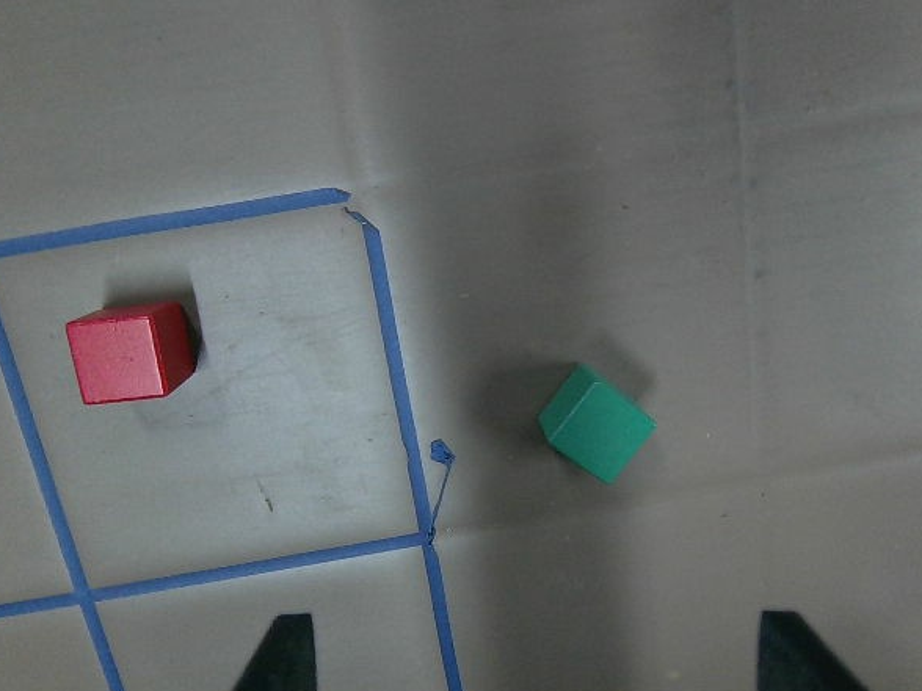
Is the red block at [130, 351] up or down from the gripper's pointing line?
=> Up
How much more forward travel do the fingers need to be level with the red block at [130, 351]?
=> Around 0.254 metres
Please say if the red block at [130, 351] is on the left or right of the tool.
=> Left
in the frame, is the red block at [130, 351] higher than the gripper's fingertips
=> Yes
